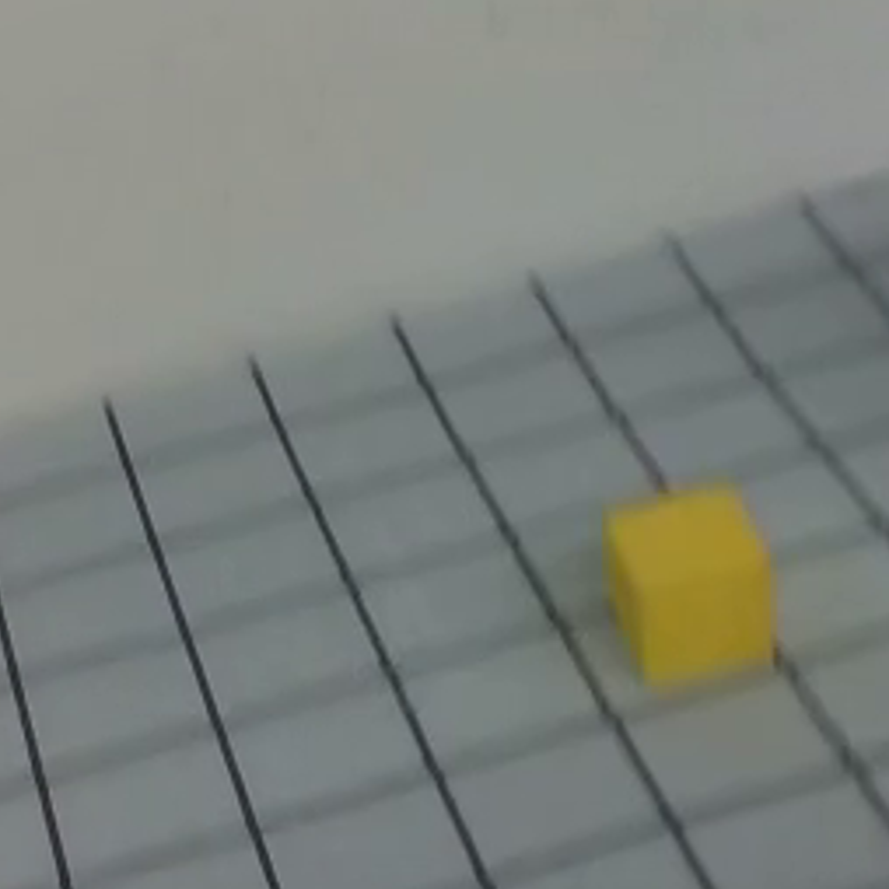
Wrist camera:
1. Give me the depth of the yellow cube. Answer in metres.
About 0.596 meters.
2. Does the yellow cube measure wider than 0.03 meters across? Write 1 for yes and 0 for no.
1
